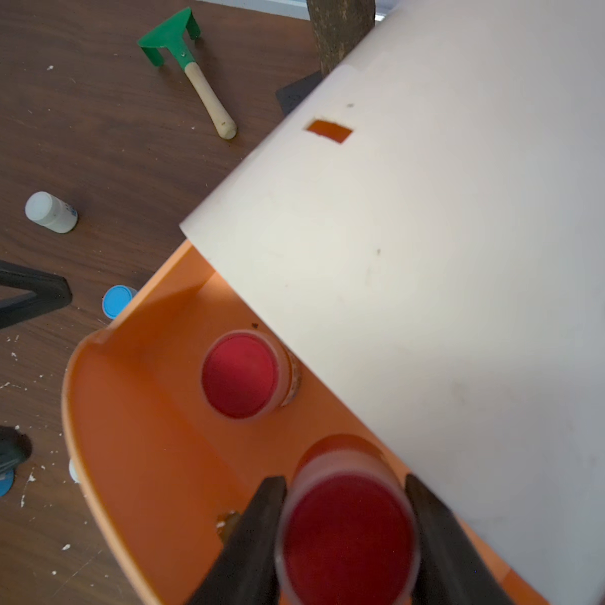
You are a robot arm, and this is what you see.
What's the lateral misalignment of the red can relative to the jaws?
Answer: 0.003 meters to the right.
